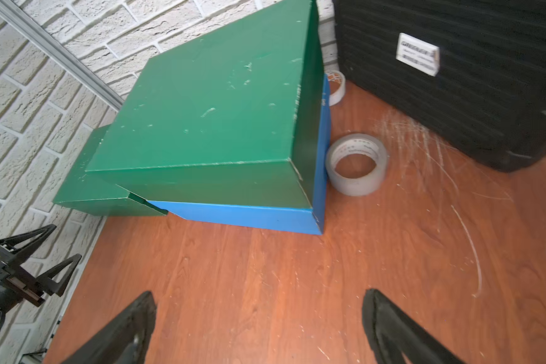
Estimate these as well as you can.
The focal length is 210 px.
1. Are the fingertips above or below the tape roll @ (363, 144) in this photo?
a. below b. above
a
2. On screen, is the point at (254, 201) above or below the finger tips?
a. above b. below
a
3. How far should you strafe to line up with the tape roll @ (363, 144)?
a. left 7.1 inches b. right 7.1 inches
b
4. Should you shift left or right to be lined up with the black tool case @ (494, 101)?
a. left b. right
b
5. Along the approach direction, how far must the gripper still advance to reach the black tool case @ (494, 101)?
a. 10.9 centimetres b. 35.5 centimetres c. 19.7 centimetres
c
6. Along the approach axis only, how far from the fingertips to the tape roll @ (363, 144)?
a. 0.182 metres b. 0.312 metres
b
